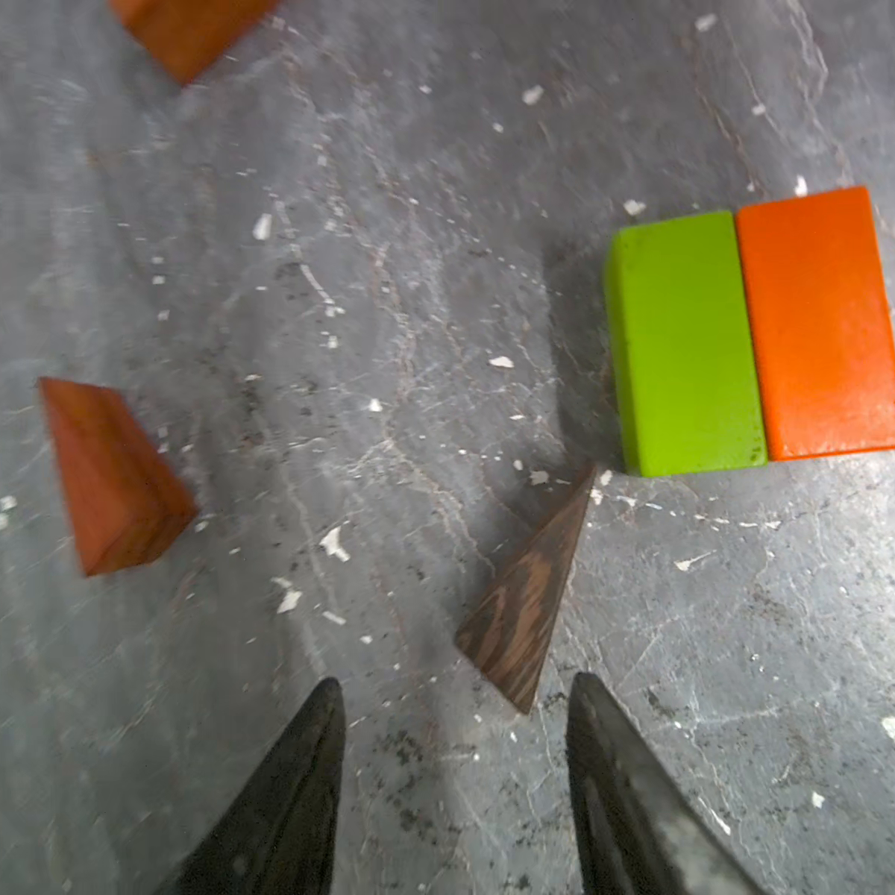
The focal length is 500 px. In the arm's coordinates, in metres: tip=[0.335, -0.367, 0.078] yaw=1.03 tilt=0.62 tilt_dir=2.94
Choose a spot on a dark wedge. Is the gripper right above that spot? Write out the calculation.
Dark wedge: pixel (523, 597)
Spot straight below the gripper: (485, 654)
Gap right in the picture ≈ 0.010 m
Gap up in the picture ≈ 0.014 m
Picture right, in the arm's axes = (cos(yaw), sin(yaw)) = (cos(1.03), sin(1.03)) = (0.515, 0.857)
Picture up, in the arm's axes = (-sin(yaw), cos(yaw)) = (-0.857, 0.515)
Move = gap right × picture right + gap up × picture up = 0.010 × (0.515, 0.857) + 0.014 × (-0.857, 0.515) = (-0.007, 0.016) m
New position = tip + move = (0.335, -0.367) + (-0.007, 0.016) = (0.328, -0.351) m
Length of the move = √((-0.007)² + 0.016²) = 0.017 m
Lined up (within 0.02 m)? 0.017 < 0.02, so yes
